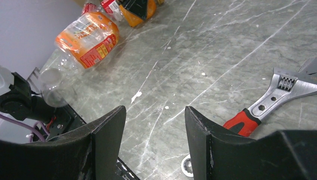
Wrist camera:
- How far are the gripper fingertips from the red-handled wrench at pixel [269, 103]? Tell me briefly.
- 18.0cm, roughly.
